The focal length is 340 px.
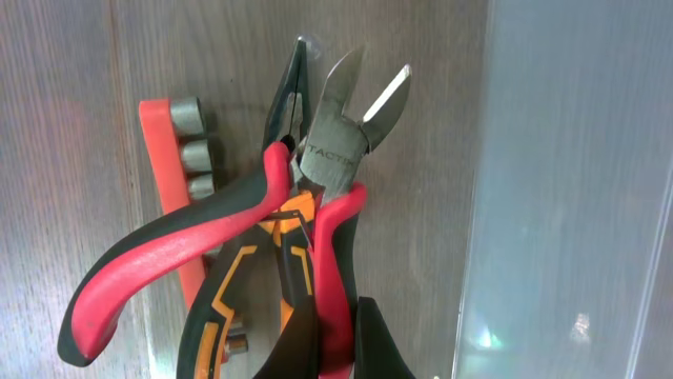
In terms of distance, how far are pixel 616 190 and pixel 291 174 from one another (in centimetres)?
18.9

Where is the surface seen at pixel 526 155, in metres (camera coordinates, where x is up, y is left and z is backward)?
(0.017, -0.097, -0.171)

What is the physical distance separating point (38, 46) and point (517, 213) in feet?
0.775

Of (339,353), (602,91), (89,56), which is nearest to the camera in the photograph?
(339,353)

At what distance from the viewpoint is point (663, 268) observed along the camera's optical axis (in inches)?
7.60

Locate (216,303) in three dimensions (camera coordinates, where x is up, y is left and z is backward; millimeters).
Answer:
(-45, 46, -134)

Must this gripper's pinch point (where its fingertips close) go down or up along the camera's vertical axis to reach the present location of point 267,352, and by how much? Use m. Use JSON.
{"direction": "down", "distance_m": 0.051}

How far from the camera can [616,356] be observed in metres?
0.200

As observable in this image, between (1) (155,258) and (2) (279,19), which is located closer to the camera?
(1) (155,258)

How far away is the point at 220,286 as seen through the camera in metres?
0.134

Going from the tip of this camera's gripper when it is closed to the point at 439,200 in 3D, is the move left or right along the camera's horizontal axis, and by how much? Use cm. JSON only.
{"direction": "right", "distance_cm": 5.4}

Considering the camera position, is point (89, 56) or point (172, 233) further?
point (89, 56)

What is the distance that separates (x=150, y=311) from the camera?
0.169 metres

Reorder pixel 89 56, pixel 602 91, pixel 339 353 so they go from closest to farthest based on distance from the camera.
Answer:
pixel 339 353 → pixel 89 56 → pixel 602 91

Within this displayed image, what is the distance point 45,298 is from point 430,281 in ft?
0.627

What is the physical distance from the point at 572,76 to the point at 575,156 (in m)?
0.040

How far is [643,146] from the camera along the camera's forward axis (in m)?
0.177

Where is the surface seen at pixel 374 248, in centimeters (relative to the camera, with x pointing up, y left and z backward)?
(-3.1, -2.1, -17.5)

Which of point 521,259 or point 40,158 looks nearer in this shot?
point 40,158

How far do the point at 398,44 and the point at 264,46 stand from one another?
62mm

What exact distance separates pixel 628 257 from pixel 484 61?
0.452 feet

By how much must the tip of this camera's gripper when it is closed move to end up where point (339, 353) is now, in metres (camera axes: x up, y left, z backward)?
(-0.004, -0.002, 0.015)

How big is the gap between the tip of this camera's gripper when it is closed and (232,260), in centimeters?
5.6

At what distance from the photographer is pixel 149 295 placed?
167mm

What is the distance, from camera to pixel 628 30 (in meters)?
0.165

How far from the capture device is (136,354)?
0.172m

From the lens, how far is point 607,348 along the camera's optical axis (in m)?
0.198
